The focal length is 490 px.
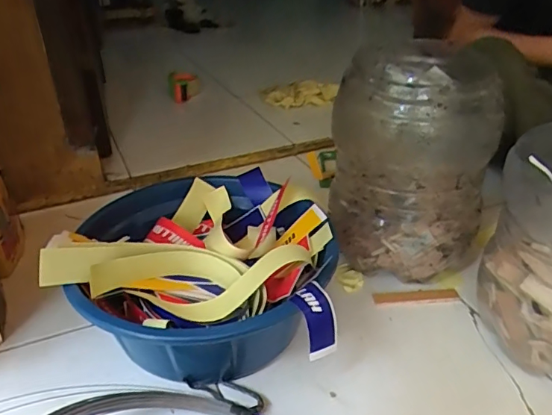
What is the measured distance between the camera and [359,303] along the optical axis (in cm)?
76.4

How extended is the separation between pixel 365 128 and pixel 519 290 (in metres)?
0.290

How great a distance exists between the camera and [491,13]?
99.9cm

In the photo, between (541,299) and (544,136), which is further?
(544,136)

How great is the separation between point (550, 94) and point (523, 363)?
0.524 m

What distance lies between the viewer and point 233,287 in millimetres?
650

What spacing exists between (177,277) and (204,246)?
58 millimetres

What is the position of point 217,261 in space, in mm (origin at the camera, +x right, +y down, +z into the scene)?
(-82, 76, 681)

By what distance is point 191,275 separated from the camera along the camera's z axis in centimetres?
68.2

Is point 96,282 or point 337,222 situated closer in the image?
point 96,282

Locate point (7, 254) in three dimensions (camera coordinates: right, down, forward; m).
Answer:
(-0.439, 0.076, 0.796)

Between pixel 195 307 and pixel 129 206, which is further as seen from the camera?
pixel 129 206

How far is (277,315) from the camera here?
1.772 ft

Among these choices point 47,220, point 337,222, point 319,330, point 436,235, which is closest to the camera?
point 319,330

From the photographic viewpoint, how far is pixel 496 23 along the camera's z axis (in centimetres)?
101.4

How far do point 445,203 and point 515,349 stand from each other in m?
0.212

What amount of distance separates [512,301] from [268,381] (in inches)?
13.08

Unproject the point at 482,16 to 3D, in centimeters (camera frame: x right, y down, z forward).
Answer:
(42.3, -39.1, 100.8)

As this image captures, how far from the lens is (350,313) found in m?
0.748

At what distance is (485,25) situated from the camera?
1014 millimetres

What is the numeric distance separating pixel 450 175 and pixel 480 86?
12.2 cm

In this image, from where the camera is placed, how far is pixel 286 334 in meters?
0.645

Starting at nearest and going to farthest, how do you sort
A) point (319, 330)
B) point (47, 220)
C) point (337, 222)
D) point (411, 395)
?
point (319, 330)
point (411, 395)
point (337, 222)
point (47, 220)
